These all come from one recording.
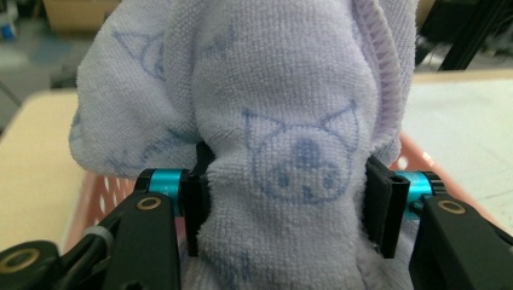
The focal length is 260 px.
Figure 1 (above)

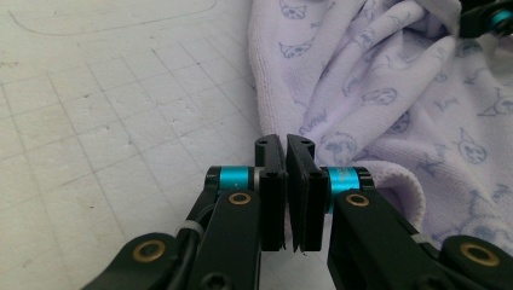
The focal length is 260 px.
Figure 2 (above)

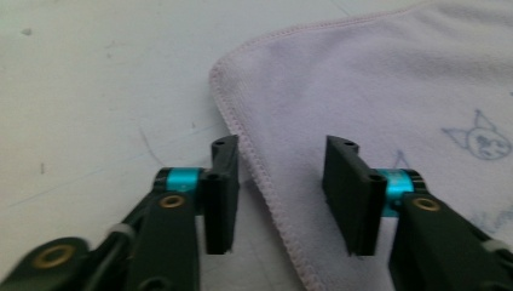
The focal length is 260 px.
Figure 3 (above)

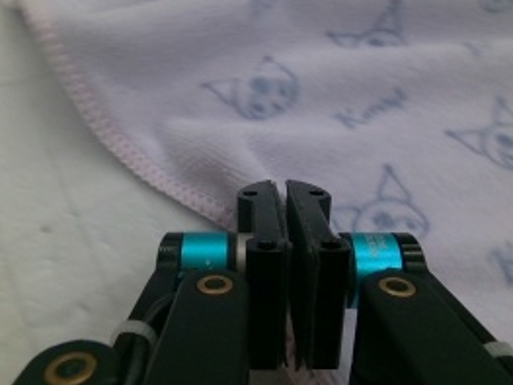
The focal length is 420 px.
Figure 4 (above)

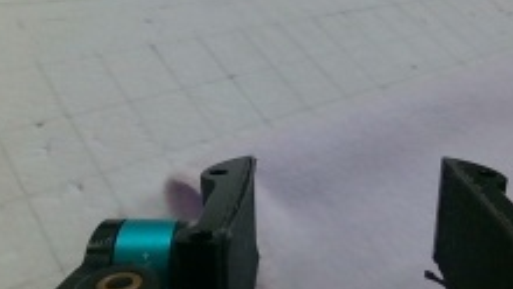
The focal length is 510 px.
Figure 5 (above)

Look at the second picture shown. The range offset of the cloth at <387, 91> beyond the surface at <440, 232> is 0.049 m.
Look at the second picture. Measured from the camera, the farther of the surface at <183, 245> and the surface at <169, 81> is the surface at <169, 81>.
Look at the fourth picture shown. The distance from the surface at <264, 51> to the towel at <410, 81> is 0.050 m.
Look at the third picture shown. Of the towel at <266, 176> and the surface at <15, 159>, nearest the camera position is the towel at <266, 176>.
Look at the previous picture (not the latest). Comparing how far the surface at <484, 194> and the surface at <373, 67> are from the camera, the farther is the surface at <373, 67>.
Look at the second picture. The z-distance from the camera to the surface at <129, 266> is 0.051 m.
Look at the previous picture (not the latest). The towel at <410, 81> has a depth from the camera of 0.145 m.
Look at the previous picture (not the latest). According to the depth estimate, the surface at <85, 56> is 0.126 m from the camera.
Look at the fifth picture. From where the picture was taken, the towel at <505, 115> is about 0.217 m away.
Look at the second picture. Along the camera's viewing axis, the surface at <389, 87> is 0.167 m out.
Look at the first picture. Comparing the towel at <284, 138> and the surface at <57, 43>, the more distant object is the surface at <57, 43>.
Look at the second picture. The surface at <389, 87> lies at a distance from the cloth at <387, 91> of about 0.004 m.
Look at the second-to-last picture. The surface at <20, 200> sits 0.116 m from the camera.
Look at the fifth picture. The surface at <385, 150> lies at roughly 0.181 m from the camera.
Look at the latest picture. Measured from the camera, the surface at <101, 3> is 0.200 m away.
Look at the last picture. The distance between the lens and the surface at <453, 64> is 0.238 m.
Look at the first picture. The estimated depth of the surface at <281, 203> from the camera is 0.070 m.
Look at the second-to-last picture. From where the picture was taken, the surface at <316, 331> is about 0.077 m away.
